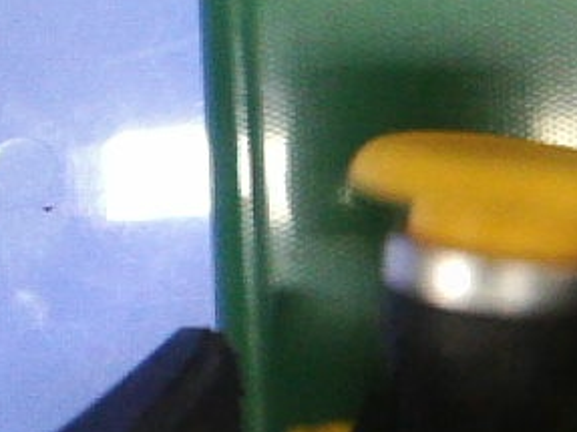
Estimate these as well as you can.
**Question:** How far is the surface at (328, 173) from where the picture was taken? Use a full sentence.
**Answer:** The depth at the surface at (328, 173) is 151 mm.

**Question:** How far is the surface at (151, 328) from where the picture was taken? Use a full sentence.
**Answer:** The depth at the surface at (151, 328) is 220 mm.

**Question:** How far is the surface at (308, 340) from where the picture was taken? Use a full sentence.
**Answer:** The depth at the surface at (308, 340) is 154 mm.

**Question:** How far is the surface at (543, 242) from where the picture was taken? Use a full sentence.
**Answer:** The depth at the surface at (543, 242) is 109 mm.

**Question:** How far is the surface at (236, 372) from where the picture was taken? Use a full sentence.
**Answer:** The depth at the surface at (236, 372) is 117 mm.

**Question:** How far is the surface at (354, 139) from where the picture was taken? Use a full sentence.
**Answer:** The depth at the surface at (354, 139) is 150 mm.

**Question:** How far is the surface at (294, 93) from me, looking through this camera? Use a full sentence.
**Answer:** The range from the camera to the surface at (294, 93) is 151 mm.

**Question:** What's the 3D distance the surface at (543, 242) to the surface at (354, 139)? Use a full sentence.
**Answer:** In the real scene, the surface at (543, 242) and the surface at (354, 139) are separated by 47 mm, point to point.

